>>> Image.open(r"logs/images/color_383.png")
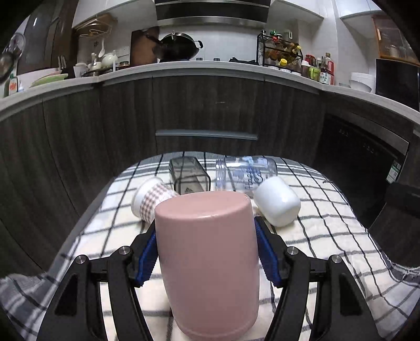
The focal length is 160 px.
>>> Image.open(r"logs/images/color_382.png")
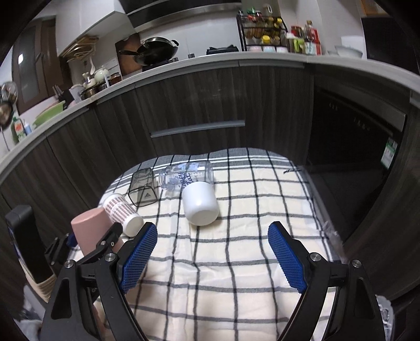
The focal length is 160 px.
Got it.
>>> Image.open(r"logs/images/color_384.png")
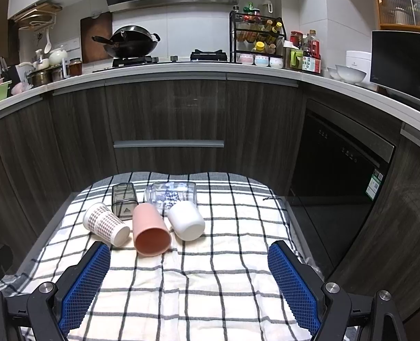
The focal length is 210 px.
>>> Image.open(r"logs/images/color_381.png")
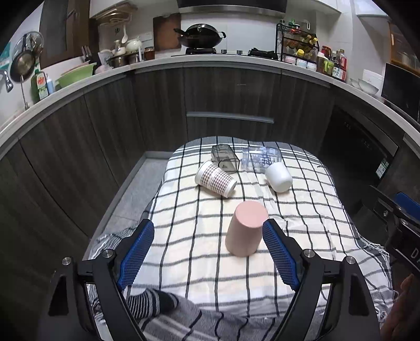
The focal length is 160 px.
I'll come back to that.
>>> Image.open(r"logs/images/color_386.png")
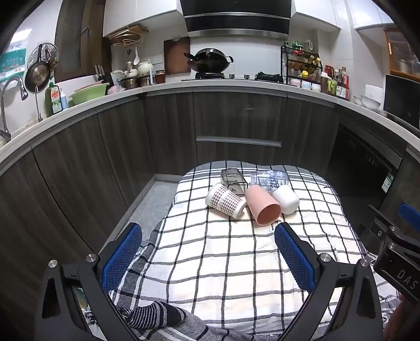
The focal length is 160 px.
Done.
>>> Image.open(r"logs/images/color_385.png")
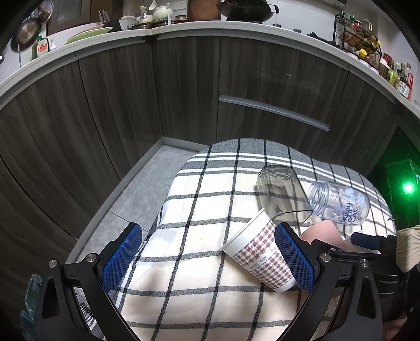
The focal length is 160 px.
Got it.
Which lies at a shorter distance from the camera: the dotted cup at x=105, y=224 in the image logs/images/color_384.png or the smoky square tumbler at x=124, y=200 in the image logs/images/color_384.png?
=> The dotted cup is the nearer one.
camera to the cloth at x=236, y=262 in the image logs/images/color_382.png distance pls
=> 24 centimetres.
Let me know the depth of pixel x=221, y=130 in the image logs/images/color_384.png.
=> Around 105 centimetres.
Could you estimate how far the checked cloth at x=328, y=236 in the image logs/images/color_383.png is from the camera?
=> Roughly 22 centimetres from the viewpoint.
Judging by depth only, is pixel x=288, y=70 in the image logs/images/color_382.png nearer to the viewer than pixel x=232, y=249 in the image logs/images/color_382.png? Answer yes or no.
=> No
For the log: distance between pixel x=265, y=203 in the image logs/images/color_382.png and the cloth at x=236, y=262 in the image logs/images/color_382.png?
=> Close to 14 centimetres.
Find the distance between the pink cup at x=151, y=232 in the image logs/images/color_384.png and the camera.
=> 40 centimetres, roughly.
